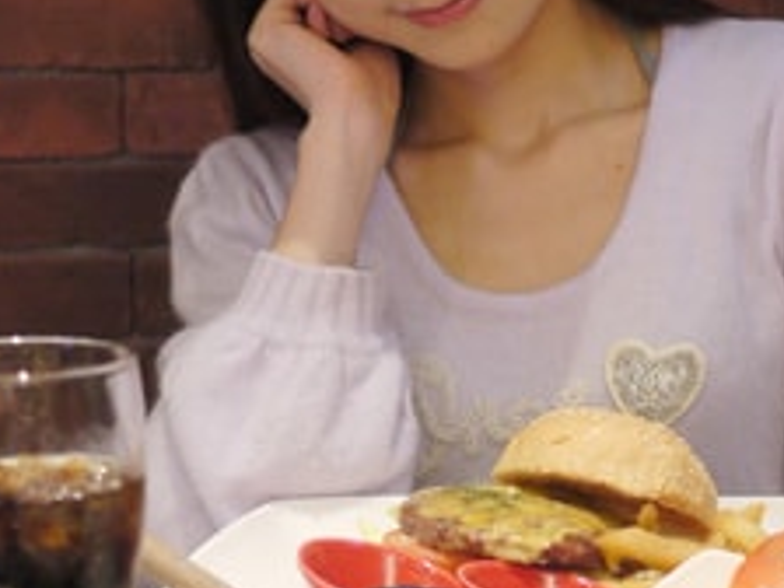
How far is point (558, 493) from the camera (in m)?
1.02
